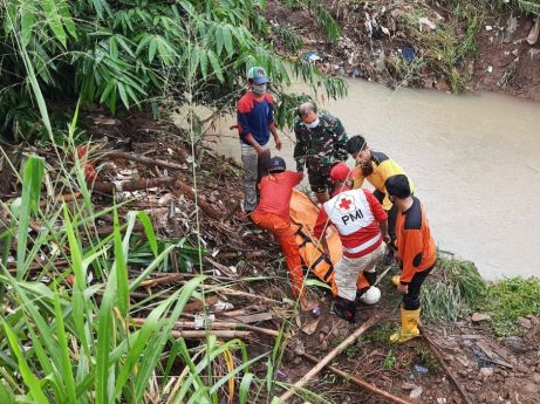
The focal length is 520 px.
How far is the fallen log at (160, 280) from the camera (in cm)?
299.6
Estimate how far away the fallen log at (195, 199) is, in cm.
398.6
